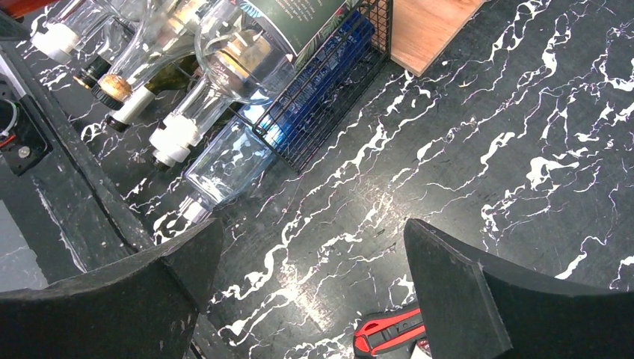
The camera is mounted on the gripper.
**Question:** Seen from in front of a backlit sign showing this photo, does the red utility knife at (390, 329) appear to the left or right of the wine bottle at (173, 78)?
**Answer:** Right.

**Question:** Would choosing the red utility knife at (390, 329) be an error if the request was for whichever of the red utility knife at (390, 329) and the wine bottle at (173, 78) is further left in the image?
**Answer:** Yes.

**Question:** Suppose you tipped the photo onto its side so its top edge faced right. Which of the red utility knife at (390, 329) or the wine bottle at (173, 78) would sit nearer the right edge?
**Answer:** The wine bottle.

